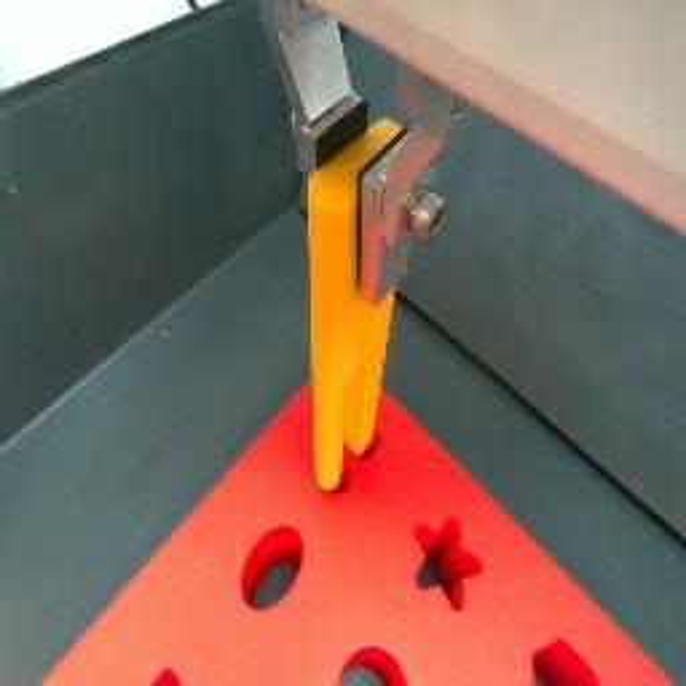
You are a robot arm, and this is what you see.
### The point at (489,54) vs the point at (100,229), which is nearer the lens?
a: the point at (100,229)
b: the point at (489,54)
b

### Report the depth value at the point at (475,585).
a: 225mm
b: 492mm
a

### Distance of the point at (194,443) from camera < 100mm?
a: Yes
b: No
b

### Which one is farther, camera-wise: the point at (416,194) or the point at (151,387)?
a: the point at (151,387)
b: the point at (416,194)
a

